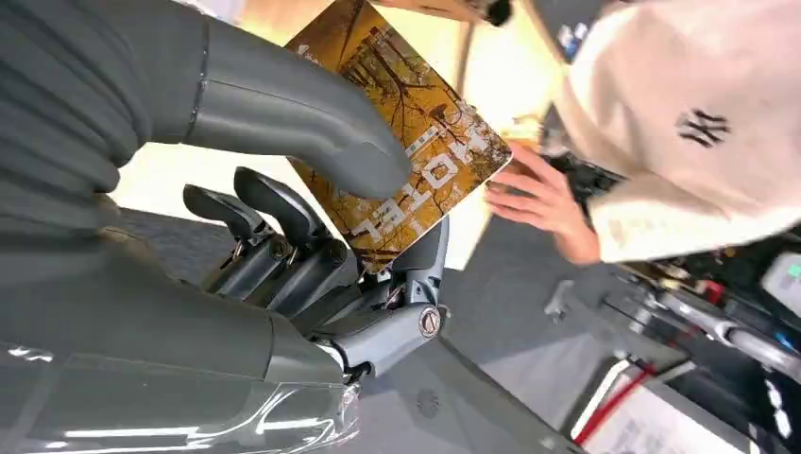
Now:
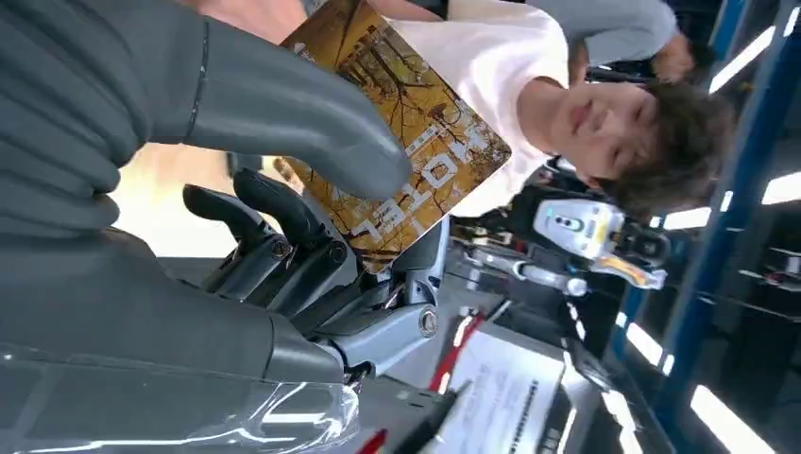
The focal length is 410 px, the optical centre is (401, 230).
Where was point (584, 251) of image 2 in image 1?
out of view
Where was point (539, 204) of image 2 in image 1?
[778, 257]
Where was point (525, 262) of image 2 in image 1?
[736, 325]
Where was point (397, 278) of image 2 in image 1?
moved
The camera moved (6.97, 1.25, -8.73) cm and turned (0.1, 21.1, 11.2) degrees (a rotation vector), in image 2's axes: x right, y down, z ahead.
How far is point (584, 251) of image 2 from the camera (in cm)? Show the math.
Match in image 1: out of view, so can't triangulate
Depth ≈ 194.6 cm
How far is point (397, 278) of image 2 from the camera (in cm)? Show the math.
Match in image 1: it moved, so can't triangulate
Depth ≈ 13.4 cm
